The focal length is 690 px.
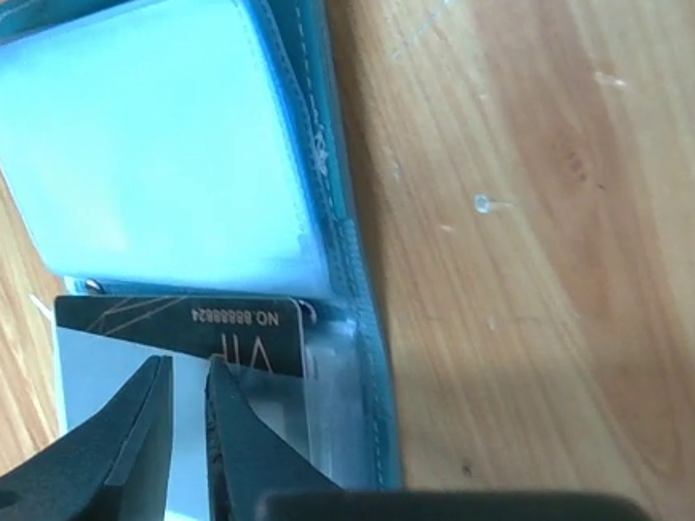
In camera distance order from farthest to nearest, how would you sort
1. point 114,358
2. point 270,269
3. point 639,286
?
point 114,358, point 270,269, point 639,286

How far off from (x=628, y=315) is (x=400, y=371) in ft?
0.143

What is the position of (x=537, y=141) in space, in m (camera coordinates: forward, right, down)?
(0.115, 0.028, -0.018)

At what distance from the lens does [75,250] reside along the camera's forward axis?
0.542 ft

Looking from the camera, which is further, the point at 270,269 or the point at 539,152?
the point at 270,269

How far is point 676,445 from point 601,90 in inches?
2.20

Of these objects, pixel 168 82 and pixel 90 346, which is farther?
pixel 90 346

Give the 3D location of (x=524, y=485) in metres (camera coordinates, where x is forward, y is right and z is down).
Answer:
(0.134, 0.032, 0.042)

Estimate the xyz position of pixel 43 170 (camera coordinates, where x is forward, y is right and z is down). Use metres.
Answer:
(0.157, -0.073, -0.022)

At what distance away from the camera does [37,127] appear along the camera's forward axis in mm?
150

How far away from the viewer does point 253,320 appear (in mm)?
142

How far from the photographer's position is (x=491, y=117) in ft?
0.385

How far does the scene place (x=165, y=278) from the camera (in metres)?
0.153

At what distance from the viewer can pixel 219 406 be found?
10.9cm

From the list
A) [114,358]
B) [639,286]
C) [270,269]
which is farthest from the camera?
[114,358]

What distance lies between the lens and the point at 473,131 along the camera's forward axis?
0.119 metres

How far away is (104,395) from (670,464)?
12.5cm

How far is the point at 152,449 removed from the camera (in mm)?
110

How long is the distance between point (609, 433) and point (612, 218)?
0.120 ft

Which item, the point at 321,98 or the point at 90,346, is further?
the point at 90,346

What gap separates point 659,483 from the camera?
0.121 meters

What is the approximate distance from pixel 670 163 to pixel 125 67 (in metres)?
0.093

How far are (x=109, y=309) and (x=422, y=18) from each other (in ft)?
0.332
